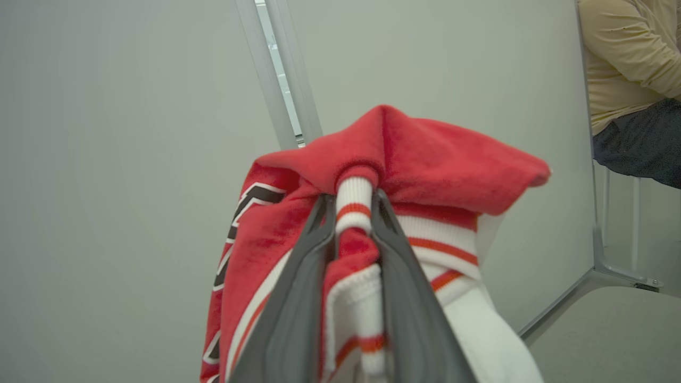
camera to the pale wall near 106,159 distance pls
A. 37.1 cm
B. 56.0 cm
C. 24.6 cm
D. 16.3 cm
A

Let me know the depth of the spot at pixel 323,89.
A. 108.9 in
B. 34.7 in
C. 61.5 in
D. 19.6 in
D

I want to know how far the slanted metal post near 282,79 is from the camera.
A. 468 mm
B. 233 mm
A

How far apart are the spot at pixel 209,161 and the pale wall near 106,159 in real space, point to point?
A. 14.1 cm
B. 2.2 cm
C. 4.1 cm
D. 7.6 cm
A

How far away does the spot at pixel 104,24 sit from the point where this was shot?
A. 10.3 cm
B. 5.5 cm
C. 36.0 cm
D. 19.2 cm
C

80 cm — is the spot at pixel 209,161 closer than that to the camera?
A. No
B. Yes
B

